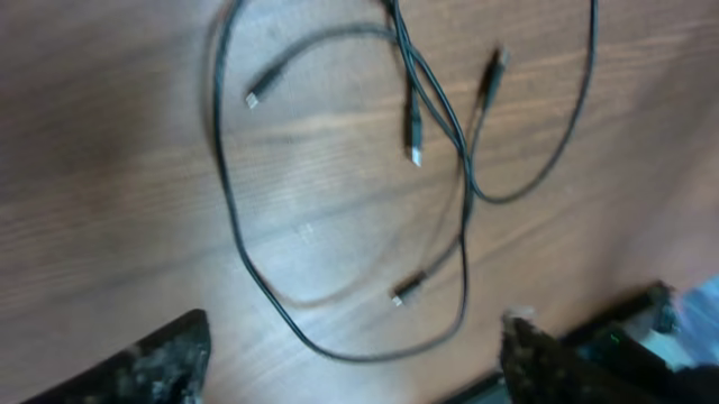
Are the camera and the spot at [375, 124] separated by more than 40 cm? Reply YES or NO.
NO.
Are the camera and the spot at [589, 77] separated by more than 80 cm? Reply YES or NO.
NO.
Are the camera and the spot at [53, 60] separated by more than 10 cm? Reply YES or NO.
YES.
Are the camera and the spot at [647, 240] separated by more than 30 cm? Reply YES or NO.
YES.
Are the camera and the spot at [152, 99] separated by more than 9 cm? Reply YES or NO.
YES.
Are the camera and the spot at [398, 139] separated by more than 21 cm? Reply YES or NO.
YES.
